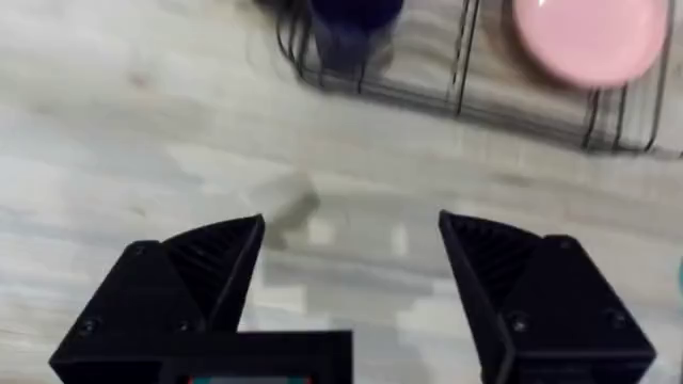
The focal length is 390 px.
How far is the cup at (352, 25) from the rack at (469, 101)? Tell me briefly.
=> Straight line: 19.0 cm.
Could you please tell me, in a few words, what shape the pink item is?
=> Round, like a disc
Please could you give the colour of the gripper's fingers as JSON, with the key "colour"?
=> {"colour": "black"}
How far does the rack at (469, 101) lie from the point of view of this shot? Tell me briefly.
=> Somewhere near 43.5 cm.
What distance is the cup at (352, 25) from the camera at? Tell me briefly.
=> Looks like 30.1 cm.
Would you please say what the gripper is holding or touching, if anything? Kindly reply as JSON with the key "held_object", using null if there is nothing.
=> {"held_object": null}
